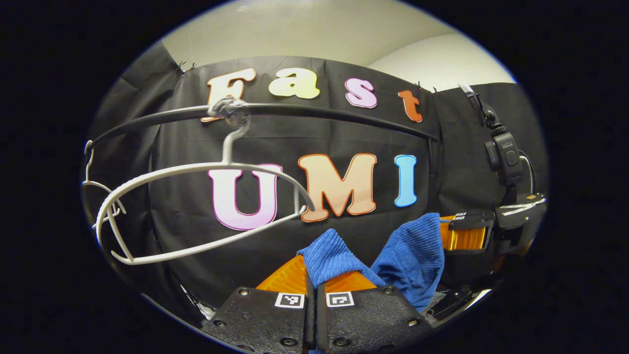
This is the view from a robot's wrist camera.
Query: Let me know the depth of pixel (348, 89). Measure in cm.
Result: Approximately 68.8 cm.
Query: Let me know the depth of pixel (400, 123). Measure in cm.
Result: Approximately 69.1 cm.
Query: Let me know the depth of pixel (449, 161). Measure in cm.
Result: Approximately 62.4 cm.
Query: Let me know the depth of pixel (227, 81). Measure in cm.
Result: Approximately 55.7 cm.
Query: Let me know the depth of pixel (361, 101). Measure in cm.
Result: Approximately 69.0 cm.
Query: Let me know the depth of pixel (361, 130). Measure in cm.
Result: Approximately 66.7 cm.
